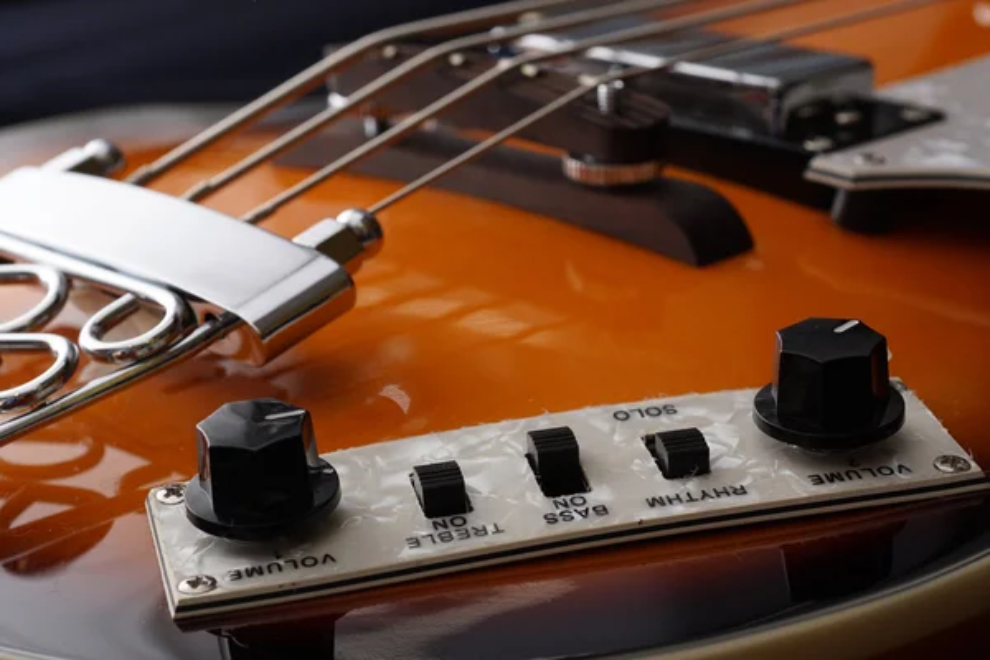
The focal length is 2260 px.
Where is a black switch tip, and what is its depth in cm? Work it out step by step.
Pixel: (556, 461)
Edges: (542, 429), (571, 494)
Size in pixels = √((571 − 542)² + (494 − 429)²) = 71 px
Real size ≈ 1.1 cm
Depth = focal length × real size ÷ size in pixels = 2260 × 1.1 ÷ 71 = 35.0 cm
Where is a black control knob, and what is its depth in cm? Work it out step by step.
Pixel: (830, 386)
Edges: (754, 401), (888, 378)
Size in pixels = √((888 − 754)² + (401 − 378)²) = 136 px
Real size ≈ 2.1 cm
Depth = focal length × real size ÷ size in pixels = 2260 × 2.1 ÷ 136 = 34.9 cm
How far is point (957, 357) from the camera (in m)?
0.404
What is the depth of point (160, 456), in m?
0.378
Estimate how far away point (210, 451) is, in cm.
32.8
